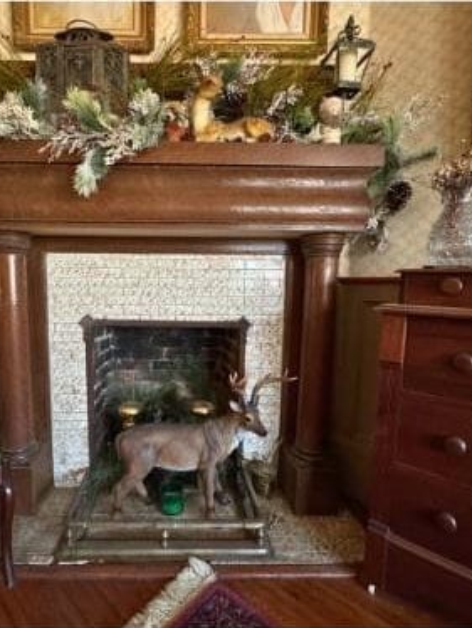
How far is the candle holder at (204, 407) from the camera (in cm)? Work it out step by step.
Endpoints: (190, 408), (216, 408)
Actual size: about 14.0 cm
Apparent size = 216 - 190 = 26 px
Focal length: about 400 px
Distance = focal length * actual size / apparent size = 400 * 14.0 / 26 = 215.4 cm
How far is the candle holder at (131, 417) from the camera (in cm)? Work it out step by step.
Endpoints: (129, 401), (129, 428)
Actual size: about 14.8 cm
Apparent size = 428 - 401 = 27 px
Distance = focal length * actual size / apparent size = 400 * 14.8 / 27 = 219.3 cm
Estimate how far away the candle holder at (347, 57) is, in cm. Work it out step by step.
Endpoints: (369, 38), (332, 94)
Actual size: about 25.0 cm
Apparent size = sqrt((369 - 332)^2 + (94 - 38)^2) = 67 px
Distance = focal length * actual size / apparent size = 400 * 25.0 / 67 = 149.3 cm
